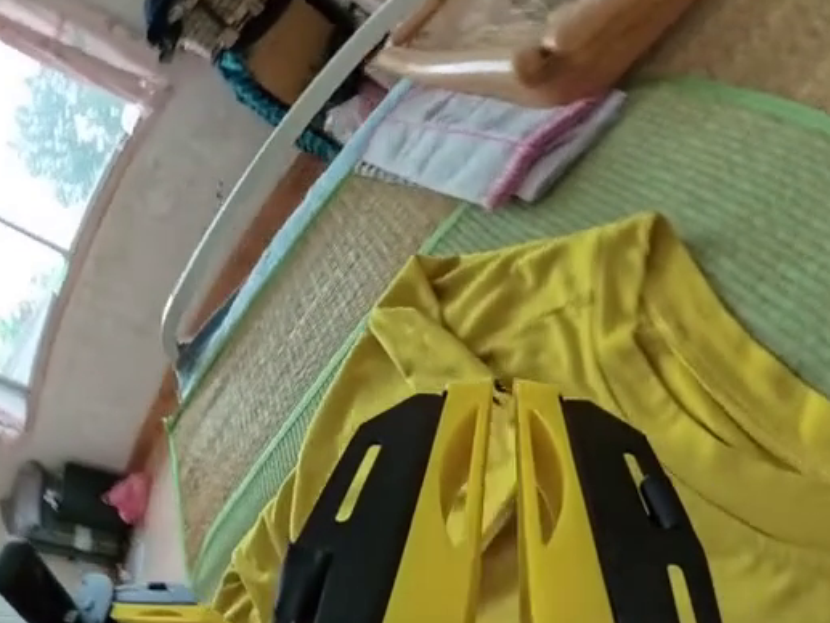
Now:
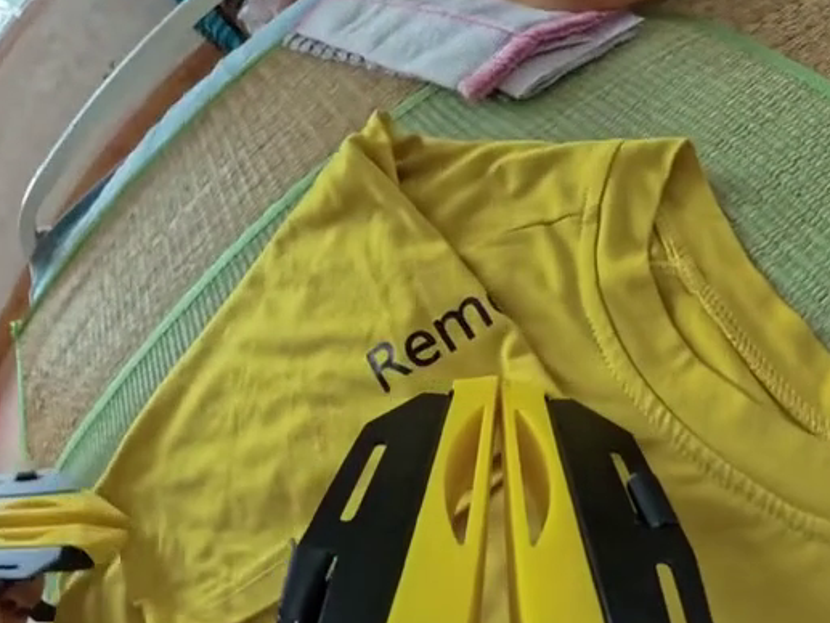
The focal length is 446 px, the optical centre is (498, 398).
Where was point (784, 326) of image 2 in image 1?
[759, 368]
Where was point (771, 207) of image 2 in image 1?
[746, 253]
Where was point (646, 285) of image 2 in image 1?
[633, 352]
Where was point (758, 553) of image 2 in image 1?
[736, 581]
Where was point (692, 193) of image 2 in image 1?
[671, 258]
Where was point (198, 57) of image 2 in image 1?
[299, 166]
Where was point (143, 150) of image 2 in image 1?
[259, 272]
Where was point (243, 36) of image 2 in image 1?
[333, 148]
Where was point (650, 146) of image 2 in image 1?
[628, 227]
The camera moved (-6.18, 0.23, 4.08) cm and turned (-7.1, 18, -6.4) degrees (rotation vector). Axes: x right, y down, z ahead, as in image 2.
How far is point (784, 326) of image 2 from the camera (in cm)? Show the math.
Same point in image 1: (759, 368)
Lens distortion: too large to triangulate
Estimated depth ≈ 16.2 cm
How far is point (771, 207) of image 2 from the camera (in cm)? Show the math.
Same point in image 1: (746, 253)
Lens distortion: too large to triangulate
Estimated depth ≈ 17.7 cm
